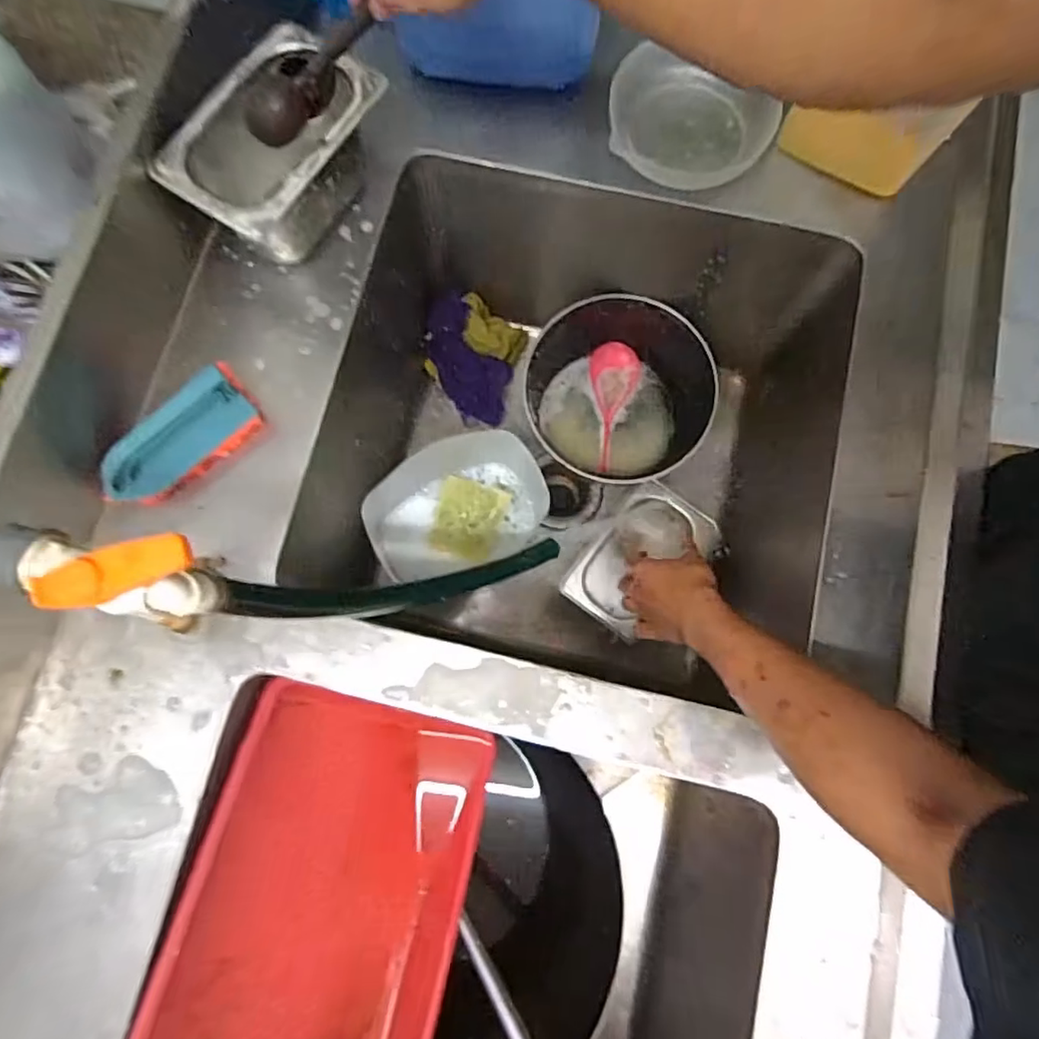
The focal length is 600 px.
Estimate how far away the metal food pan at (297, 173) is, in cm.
53.0
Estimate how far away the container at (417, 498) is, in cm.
70.1
